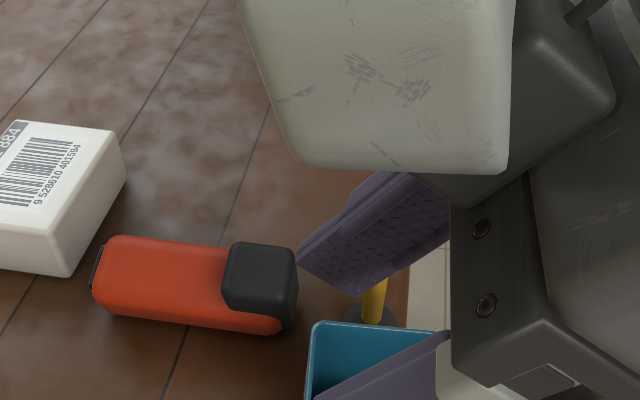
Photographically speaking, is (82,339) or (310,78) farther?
(82,339)

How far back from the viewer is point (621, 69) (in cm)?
10.2

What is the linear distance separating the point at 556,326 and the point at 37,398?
1.397 feet

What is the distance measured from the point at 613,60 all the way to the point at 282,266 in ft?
1.061

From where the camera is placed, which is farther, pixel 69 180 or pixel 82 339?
pixel 69 180

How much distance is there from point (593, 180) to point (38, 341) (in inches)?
18.01

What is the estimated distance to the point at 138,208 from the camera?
0.555m

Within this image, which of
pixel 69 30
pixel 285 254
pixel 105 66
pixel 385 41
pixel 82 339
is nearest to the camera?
pixel 385 41

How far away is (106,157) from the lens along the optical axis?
530 mm

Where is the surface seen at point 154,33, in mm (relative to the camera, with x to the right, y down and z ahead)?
(-217, -219, 780)

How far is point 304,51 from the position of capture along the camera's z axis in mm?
89

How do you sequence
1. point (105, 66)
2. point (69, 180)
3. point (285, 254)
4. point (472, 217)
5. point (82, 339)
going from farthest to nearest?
1. point (105, 66)
2. point (69, 180)
3. point (82, 339)
4. point (285, 254)
5. point (472, 217)

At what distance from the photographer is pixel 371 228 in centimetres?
19.2

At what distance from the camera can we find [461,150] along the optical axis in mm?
97

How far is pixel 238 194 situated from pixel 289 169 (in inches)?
2.37

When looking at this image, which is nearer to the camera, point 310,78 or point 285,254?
point 310,78

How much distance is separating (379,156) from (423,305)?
51.88 inches

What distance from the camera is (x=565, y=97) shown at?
97mm

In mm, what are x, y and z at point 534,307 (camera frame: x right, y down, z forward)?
(33, 16, 91)

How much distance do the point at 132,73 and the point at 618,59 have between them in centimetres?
68.1

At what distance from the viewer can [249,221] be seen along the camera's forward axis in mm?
547

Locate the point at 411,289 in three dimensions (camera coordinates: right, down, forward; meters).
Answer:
(0.217, 0.212, 1.408)

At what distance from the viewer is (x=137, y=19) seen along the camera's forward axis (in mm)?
805
